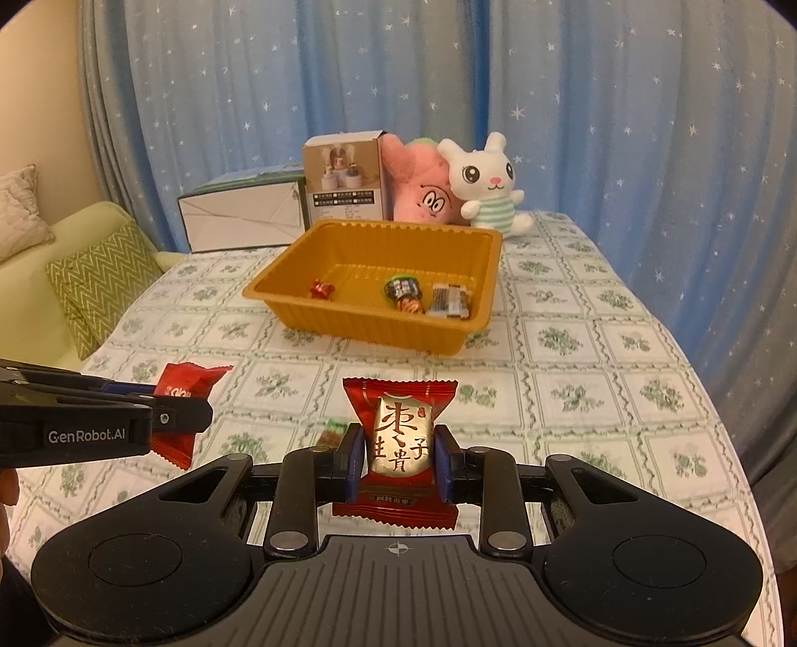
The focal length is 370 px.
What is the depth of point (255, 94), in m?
0.779
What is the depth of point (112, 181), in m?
1.110
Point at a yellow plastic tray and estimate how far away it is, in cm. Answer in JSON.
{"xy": [352, 255], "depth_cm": 53.3}
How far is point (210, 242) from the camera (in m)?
0.646
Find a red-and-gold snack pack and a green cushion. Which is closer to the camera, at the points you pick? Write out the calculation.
Red-and-gold snack pack: at (397, 414), depth ≈ 13.1 cm
Green cushion: at (98, 281), depth ≈ 92.8 cm
Comparison: 13.1 < 92.8
Closer: red-and-gold snack pack
